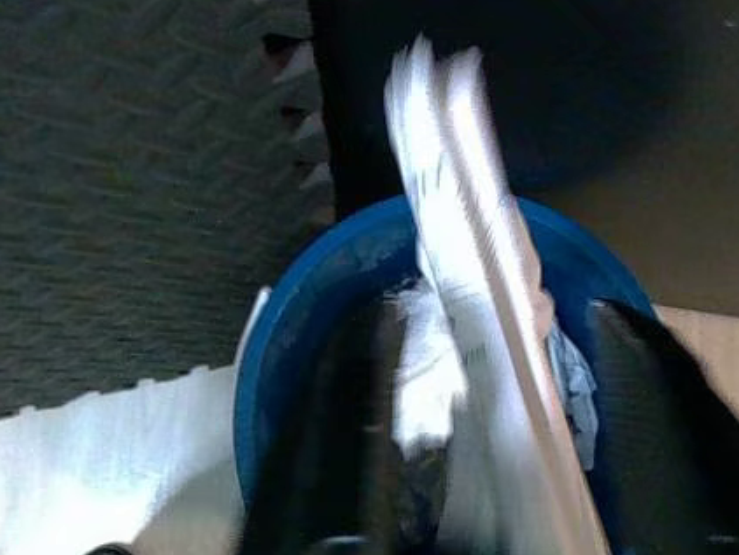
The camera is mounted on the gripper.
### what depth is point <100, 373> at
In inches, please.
about 26.7 in

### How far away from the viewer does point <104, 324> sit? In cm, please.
about 57.8 cm

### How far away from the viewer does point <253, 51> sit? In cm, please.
about 31.7 cm

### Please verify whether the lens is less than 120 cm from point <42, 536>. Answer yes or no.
yes

